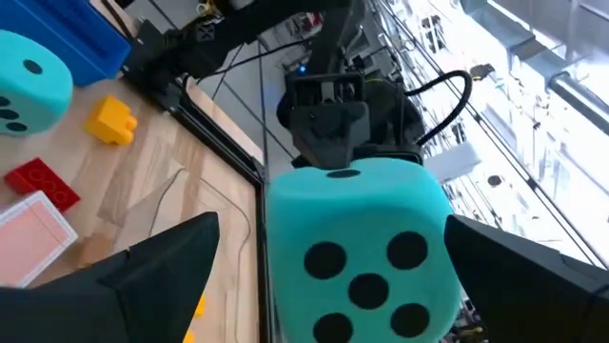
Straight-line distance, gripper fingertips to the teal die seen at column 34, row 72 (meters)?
0.389m
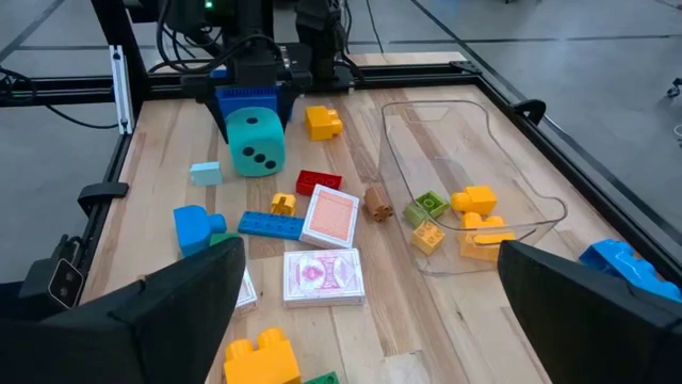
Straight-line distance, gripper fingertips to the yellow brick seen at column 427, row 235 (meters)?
0.305m
